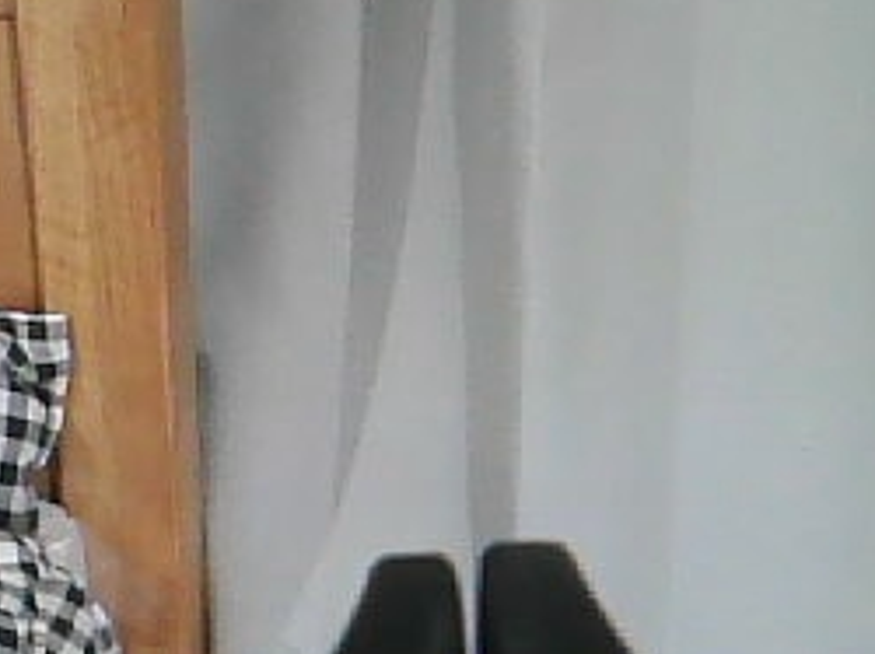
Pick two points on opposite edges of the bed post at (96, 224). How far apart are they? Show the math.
True span: about 7.2 cm
Edges: (38, 227), (188, 220)
Apparent span = sqrt((188 - 38)^2 + (227 - 220)^2) = 150 px
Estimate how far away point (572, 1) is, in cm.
82.1
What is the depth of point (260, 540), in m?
0.968
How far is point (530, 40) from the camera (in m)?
0.813
